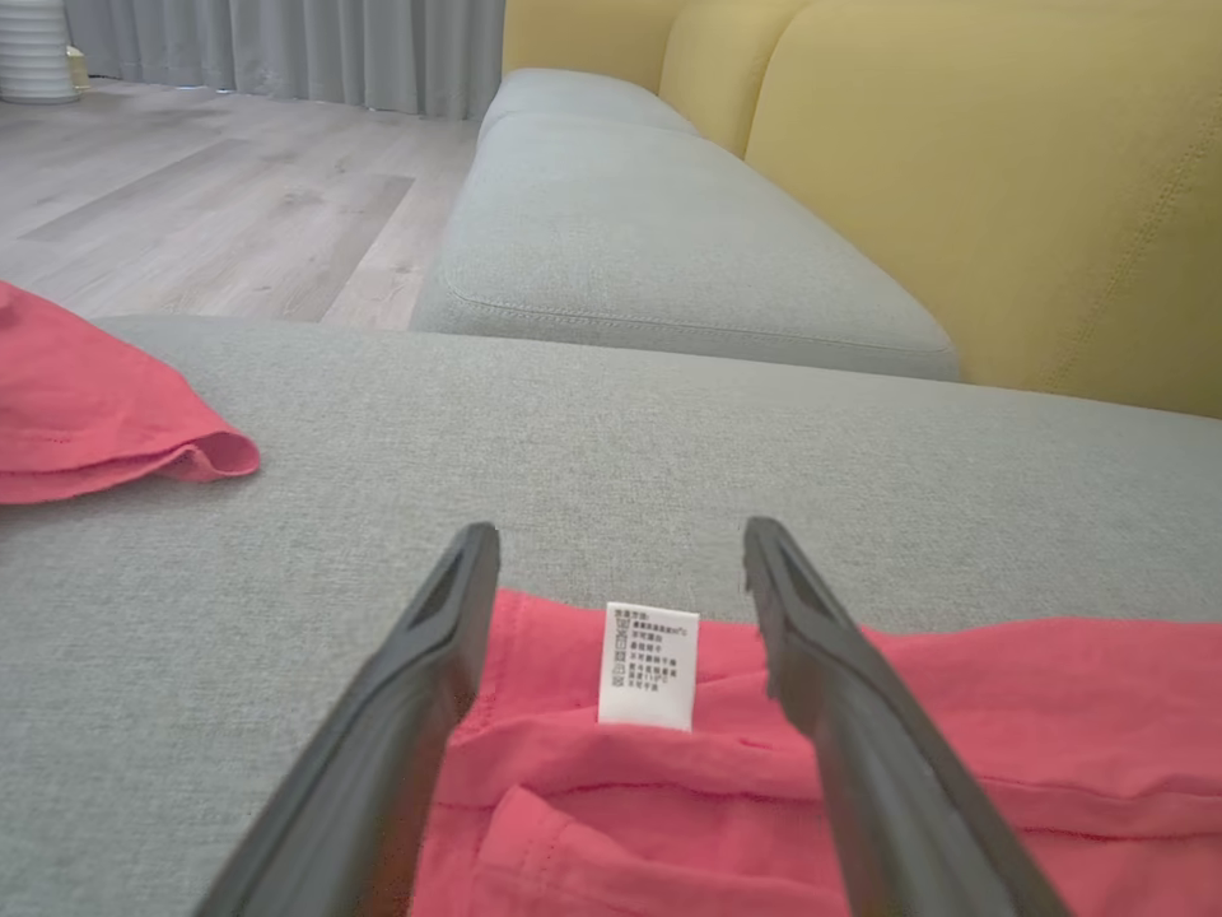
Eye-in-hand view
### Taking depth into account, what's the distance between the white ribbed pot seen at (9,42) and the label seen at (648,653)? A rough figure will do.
360 cm

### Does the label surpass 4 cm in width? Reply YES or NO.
NO

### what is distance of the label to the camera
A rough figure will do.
17 cm

